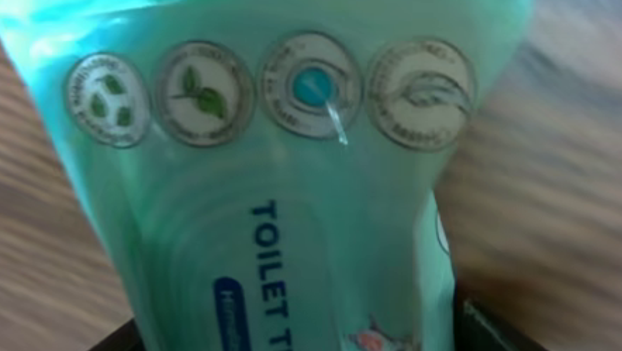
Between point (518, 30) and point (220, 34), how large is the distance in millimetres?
55

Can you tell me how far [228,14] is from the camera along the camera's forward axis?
0.237 ft

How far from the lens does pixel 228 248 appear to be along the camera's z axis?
0.250ft

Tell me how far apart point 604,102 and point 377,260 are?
0.052m

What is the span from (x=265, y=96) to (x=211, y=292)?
3.4 cm

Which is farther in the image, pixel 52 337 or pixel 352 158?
pixel 52 337

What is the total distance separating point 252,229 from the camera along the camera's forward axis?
0.248 feet

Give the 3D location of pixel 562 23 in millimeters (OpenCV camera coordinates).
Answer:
(46, -28, 82)

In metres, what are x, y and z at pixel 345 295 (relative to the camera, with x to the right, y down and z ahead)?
(0.006, 0.021, 0.081)

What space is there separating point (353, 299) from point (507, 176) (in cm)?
4.0

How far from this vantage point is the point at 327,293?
8.0 cm

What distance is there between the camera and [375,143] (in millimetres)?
76

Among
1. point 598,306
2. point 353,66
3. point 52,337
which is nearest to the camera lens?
point 353,66

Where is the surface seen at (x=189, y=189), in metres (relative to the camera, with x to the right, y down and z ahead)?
(-0.020, 0.002, 0.075)

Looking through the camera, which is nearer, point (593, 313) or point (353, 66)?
point (353, 66)

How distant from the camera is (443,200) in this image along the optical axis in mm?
95

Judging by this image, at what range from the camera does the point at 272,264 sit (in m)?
0.077

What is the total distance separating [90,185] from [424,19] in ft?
0.209

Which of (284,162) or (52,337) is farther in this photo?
(52,337)

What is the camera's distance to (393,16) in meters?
0.076

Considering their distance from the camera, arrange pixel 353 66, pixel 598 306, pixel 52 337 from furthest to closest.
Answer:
pixel 52 337 > pixel 598 306 > pixel 353 66

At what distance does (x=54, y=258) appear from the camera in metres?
0.119
